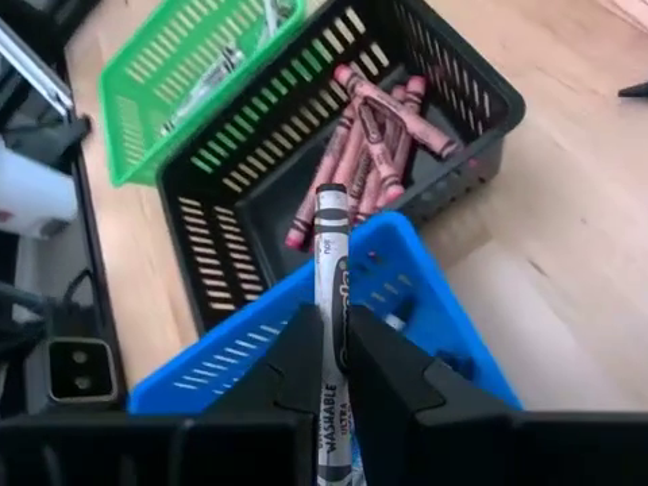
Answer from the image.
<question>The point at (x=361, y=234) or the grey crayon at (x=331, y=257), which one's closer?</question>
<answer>The grey crayon at (x=331, y=257).</answer>
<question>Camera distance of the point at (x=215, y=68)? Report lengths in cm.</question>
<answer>31.1 cm.</answer>
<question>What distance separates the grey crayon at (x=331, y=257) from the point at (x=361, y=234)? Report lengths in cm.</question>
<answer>5.0 cm.</answer>
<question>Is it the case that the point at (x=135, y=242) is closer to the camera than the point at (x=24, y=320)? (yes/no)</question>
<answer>Yes.</answer>
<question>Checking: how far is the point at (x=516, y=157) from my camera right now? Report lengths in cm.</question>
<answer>19.4 cm.</answer>
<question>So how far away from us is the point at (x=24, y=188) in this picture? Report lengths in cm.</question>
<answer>169.6 cm.</answer>
